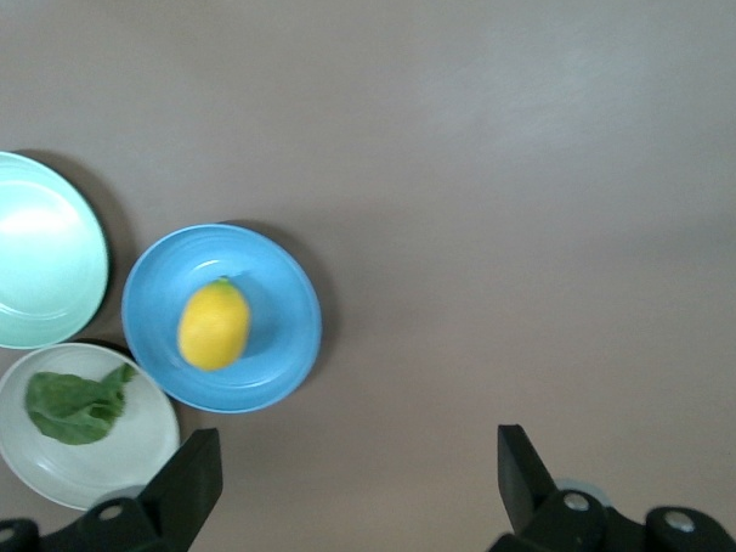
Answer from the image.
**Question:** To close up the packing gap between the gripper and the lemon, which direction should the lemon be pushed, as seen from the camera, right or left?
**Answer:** right

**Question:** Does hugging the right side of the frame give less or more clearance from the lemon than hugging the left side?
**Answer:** more

